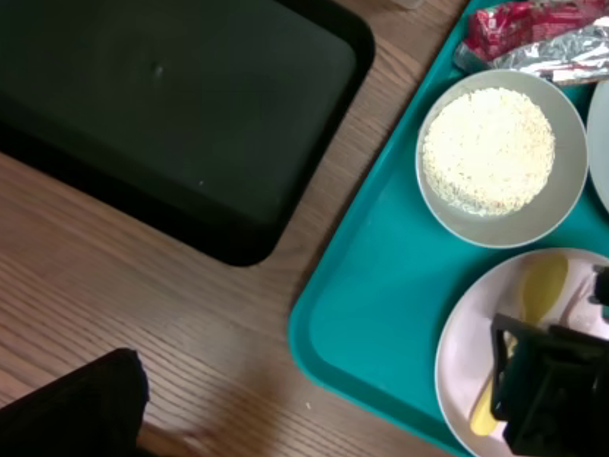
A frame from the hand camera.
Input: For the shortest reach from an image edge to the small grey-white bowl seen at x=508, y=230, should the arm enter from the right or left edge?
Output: Right.
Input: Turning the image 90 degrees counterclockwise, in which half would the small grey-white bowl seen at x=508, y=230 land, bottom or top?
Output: Top.
